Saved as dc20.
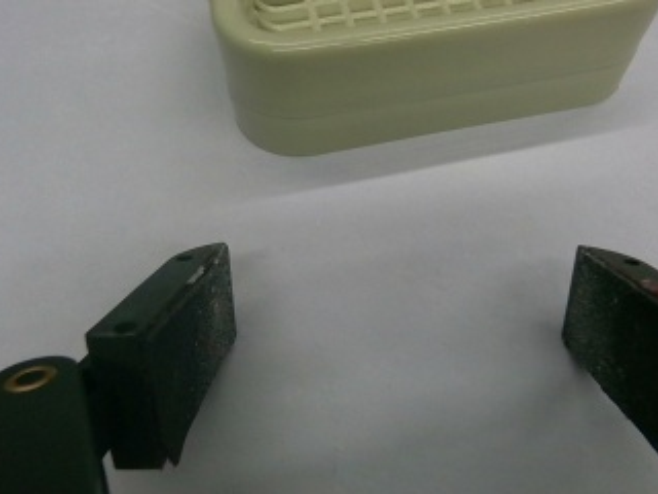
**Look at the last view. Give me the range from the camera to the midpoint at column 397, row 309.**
10.4 cm

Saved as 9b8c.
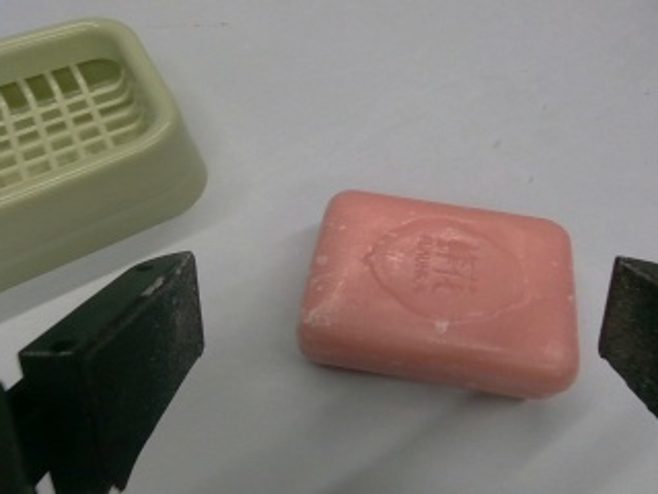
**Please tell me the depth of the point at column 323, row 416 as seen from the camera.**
13.2 cm

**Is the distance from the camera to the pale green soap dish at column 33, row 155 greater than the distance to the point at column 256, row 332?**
Yes

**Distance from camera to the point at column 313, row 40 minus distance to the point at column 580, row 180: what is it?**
5.0 cm

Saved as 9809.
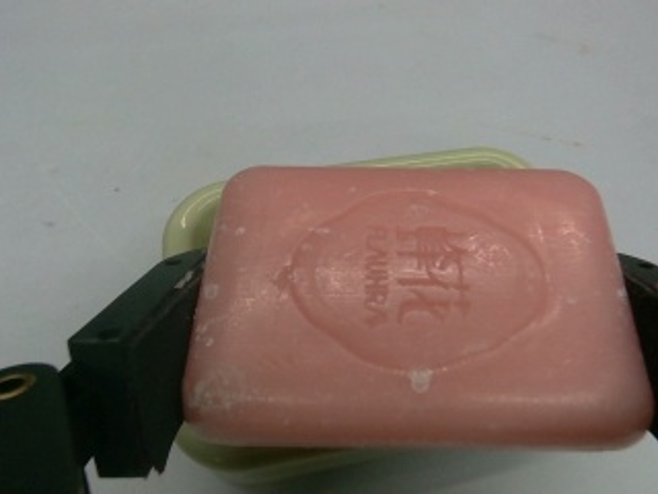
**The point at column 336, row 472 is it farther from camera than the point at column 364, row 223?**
Yes

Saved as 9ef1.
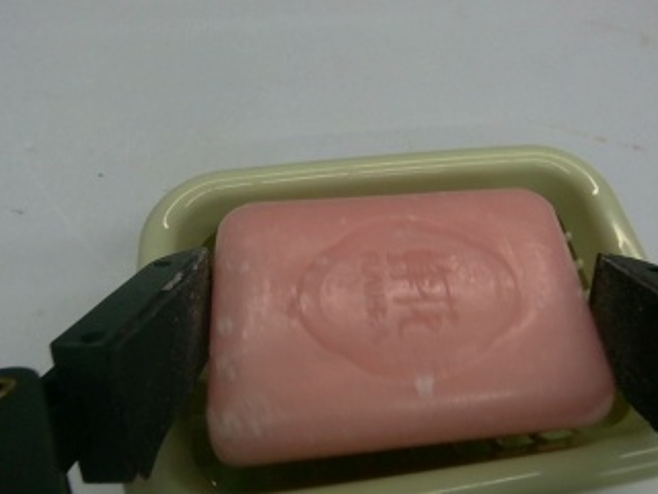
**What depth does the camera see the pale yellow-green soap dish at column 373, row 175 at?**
11.7 cm

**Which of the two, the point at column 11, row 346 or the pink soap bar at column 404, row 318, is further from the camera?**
The point at column 11, row 346

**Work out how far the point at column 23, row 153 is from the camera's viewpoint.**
16.1 cm

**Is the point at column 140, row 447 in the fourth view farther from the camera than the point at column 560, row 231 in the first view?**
No

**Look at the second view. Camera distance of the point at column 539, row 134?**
19.2 cm

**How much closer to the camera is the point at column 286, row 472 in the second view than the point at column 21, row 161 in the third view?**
6.4 cm

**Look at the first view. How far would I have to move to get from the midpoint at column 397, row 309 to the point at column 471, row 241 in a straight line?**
2.7 cm

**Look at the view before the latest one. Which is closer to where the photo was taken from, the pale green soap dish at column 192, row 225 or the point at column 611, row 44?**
The pale green soap dish at column 192, row 225

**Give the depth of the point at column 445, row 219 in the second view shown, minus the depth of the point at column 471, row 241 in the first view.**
2.2 cm

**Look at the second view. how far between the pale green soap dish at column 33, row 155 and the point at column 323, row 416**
14.1 cm

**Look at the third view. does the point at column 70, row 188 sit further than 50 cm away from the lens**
No

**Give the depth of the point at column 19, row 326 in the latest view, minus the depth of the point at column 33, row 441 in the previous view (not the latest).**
7.7 cm

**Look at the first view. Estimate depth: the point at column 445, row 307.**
10.4 cm

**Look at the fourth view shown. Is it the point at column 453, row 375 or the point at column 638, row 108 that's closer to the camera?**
The point at column 453, row 375

